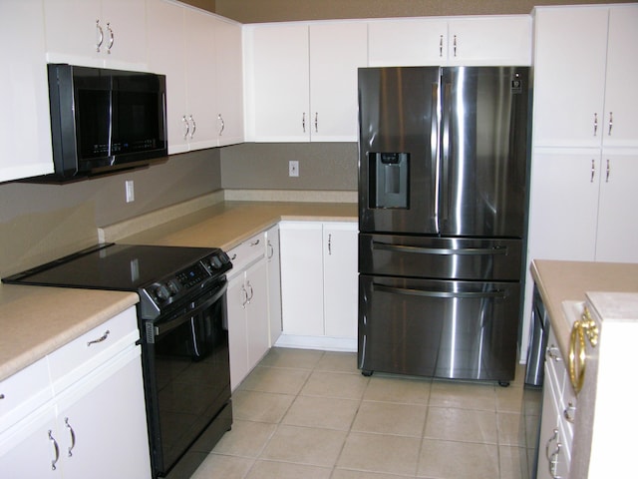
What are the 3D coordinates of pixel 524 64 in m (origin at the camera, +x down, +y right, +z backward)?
(-1.03, 1.21, -3.85)

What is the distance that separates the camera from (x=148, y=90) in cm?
286

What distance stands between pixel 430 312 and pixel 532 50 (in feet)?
5.34

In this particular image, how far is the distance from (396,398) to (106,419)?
183 centimetres

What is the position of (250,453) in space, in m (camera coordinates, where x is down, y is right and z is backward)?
(1.00, -0.32, -3.05)

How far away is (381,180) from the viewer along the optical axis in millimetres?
3699

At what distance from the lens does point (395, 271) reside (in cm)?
374

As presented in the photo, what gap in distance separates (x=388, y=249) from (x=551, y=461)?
1893 mm

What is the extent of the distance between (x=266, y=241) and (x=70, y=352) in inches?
76.8

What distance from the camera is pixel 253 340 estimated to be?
3725 mm

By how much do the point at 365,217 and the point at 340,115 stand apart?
2.66ft

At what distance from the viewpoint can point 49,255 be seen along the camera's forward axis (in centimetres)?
282

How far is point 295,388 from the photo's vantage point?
12.2 ft

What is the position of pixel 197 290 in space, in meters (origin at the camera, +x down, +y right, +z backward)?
(0.22, -0.51, -2.75)

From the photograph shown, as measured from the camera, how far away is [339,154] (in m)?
4.59

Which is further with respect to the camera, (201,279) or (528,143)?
(528,143)

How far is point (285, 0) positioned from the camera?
449cm

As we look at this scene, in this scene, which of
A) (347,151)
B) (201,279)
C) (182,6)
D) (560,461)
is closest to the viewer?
(560,461)

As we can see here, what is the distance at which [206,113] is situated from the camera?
3688mm

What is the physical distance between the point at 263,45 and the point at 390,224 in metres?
1.47

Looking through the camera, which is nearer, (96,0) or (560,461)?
(560,461)

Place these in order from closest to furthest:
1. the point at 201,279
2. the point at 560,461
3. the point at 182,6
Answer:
the point at 560,461, the point at 201,279, the point at 182,6

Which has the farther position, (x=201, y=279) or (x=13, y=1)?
(x=201, y=279)
